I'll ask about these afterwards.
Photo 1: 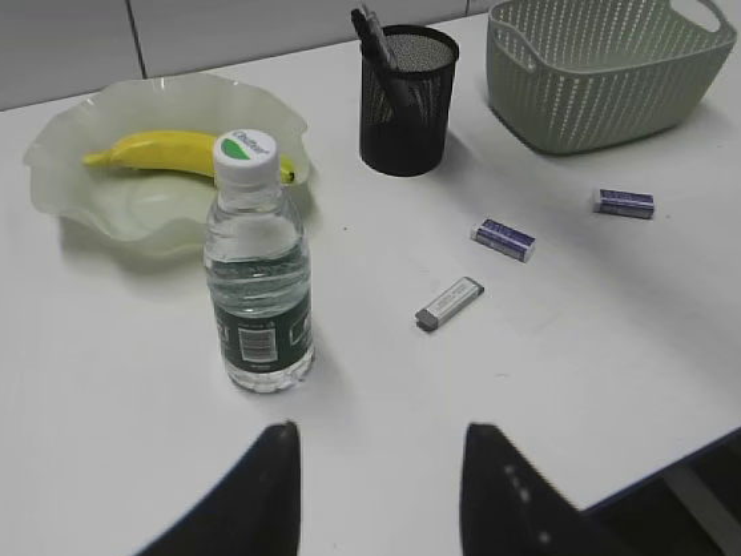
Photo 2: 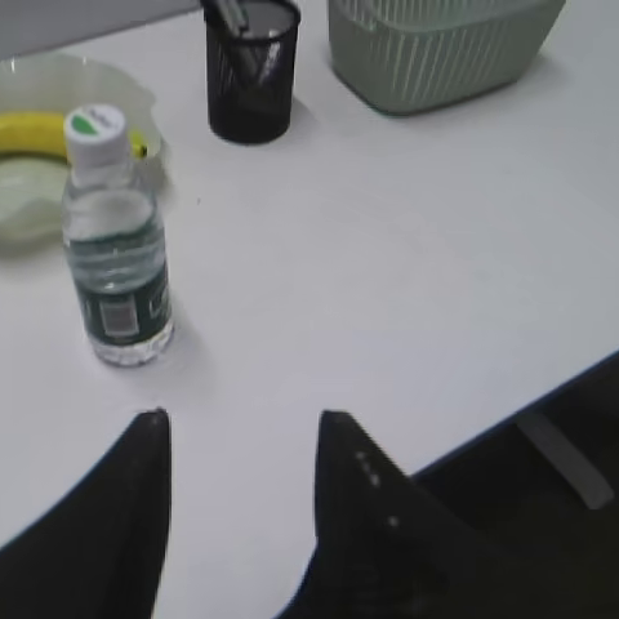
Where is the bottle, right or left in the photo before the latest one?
left

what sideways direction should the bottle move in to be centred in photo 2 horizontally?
right

